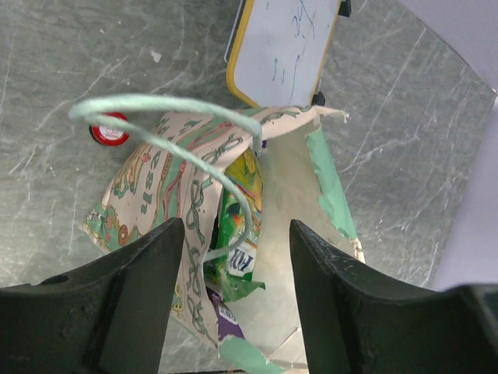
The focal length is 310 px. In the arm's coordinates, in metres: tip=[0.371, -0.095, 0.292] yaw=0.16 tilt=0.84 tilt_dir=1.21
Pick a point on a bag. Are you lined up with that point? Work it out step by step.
Bag: at (156, 187)
Where the gripper would land if lowered straight down: (147, 172)
Gap right in the image ≈ -0.027 m, ignoring height (the point only appears right of the landing spot because of the viewpoint)
Gap up in the image ≈ 0.010 m, ignoring height (the point only appears below the landing spot because of the viewpoint)
Image right, in the arm's axes = (cos(yaw), sin(yaw)) = (cos(0.16), sin(0.16)) = (0.987, 0.159)
Image up, in the arm's axes = (-sin(yaw), cos(yaw)) = (-0.159, 0.987)
Move = gap right × image right + gap up × image up = -0.027 × (0.987, 0.159) + 0.010 × (-0.159, 0.987) = (-0.028, 0.006) m
Target = tip + move = (0.371, -0.095) + (-0.028, 0.006) = (0.343, -0.089) m
Length of the move = √((-0.028)² + 0.006²) = 0.029 m
Lined up (within 0.02 m)? 0.029 ≥ 0.02, so no
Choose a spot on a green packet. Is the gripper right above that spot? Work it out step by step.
Green packet: at (229, 273)
Where the gripper would land if lowered straight down: (147, 172)
Gap right in the image ≈ 0.045 m
Gap up in the image ≈ -0.086 m
Image right, in the arm's axes = (cos(yaw), sin(yaw)) = (cos(0.16), sin(0.16)) = (0.987, 0.159)
Image up, in the arm's axes = (-sin(yaw), cos(yaw)) = (-0.159, 0.987)
Move = gap right × image right + gap up × image up = 0.045 × (0.987, 0.159) + (-0.086) × (-0.159, 0.987) = (0.058, -0.078) m
Target = tip + move = (0.371, -0.095) + (0.058, -0.078) = (0.429, -0.173) m
Length of the move = √(0.058² + (-0.078)²) = 0.097 m
Lined up (within 0.02 m)? 0.097 ≥ 0.02, so no
